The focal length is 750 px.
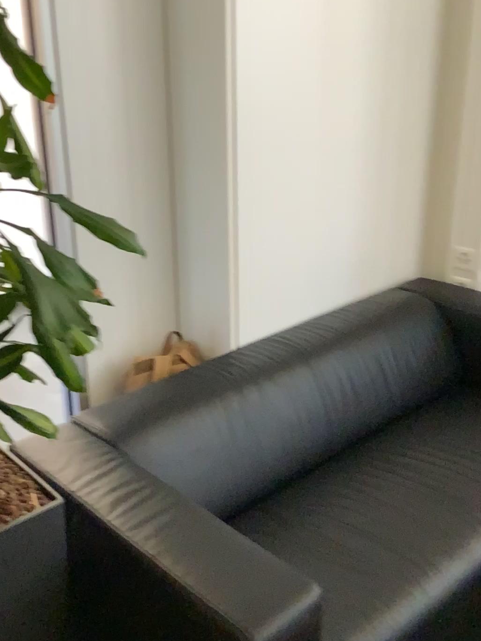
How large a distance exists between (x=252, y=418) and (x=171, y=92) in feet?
3.24

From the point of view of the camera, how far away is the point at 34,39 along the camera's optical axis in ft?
6.21

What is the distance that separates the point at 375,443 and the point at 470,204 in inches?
39.7

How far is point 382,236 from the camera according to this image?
9.36 ft

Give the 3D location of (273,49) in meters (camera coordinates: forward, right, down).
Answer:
(2.16, 0.10, -0.79)

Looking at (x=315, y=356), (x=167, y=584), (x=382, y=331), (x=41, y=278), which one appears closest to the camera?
(x=41, y=278)

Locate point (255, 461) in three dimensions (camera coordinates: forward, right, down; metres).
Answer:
(2.08, 0.04, 0.39)

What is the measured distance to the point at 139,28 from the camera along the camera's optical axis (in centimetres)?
210

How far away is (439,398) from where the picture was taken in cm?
255

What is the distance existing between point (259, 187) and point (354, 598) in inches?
47.4

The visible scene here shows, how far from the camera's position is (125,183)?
221cm

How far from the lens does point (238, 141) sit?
2.15m

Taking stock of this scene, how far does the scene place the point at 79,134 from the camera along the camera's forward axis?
203 cm

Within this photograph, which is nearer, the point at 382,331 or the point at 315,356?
the point at 315,356

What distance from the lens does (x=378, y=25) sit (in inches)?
98.5

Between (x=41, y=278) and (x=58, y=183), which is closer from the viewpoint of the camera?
(x=41, y=278)

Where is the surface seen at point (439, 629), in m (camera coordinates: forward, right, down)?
(1.89, 0.49, 0.76)

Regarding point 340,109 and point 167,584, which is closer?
point 167,584

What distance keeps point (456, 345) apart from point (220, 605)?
162cm

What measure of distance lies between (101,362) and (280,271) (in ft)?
2.14

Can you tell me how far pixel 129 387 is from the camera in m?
2.09

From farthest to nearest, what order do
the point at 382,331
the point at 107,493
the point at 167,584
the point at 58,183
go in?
the point at 382,331
the point at 58,183
the point at 107,493
the point at 167,584

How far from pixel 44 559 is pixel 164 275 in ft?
3.66
